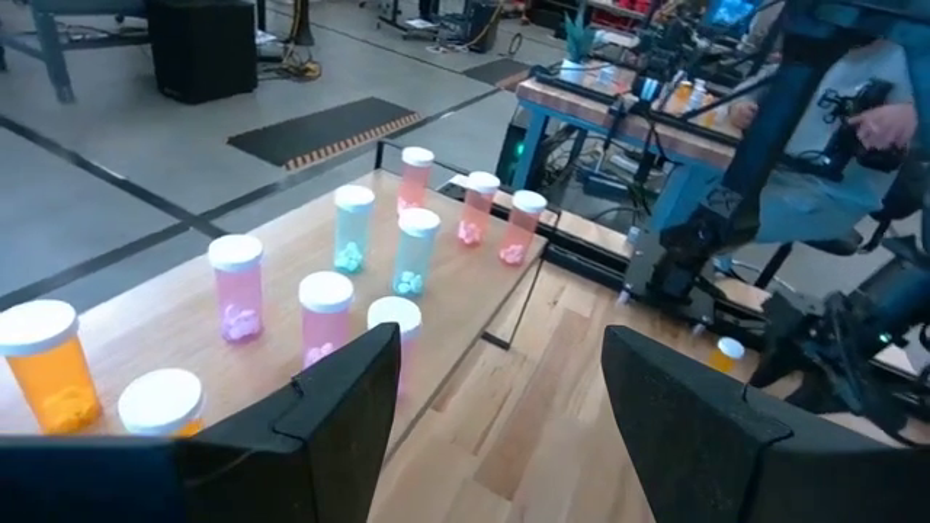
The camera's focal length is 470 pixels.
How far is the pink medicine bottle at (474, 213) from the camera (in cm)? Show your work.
Real span ~ 6.4 cm
Edges: (467, 245), (485, 173)
Span in the image = sqrt((485 - 467)**2 + (245 - 173)**2) = 74 px
Depth = focal length * real span / span in the image = 470 * 6.4 / 74 = 40.6 cm
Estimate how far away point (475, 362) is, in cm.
50.6
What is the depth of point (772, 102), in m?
0.49
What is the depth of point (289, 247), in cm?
36.4
